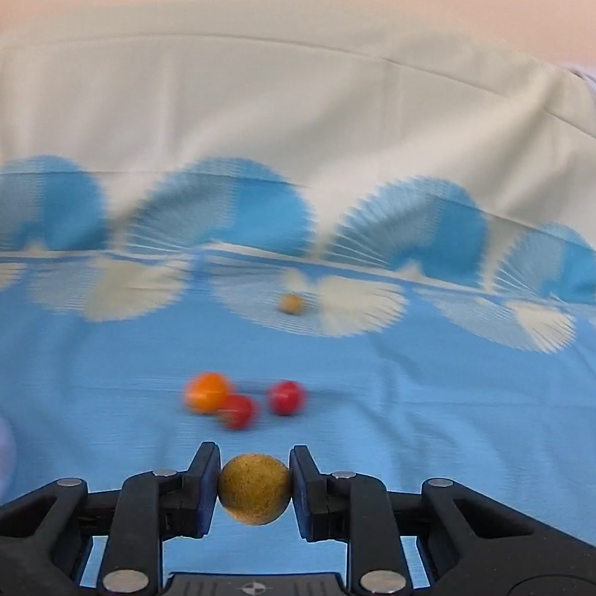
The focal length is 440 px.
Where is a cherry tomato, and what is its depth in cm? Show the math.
Pixel: (287, 397)
Opposite edges: (268, 398), (304, 398)
Size in pixels = 304 - 268 = 36 px
Physical size ~ 3.1 cm
Depth = focal length * physical size / size in pixels = 440 * 3.1 / 36 = 37.9 cm
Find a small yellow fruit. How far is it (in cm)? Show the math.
Pixel: (255, 486)
Opposite edges: (254, 453), (254, 525)
Size in pixels = 525 - 453 = 72 px
Physical size ~ 2.1 cm
Depth = focal length * physical size / size in pixels = 440 * 2.1 / 72 = 12.8 cm
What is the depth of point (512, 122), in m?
0.52
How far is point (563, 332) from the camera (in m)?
0.53
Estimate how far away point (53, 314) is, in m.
0.48
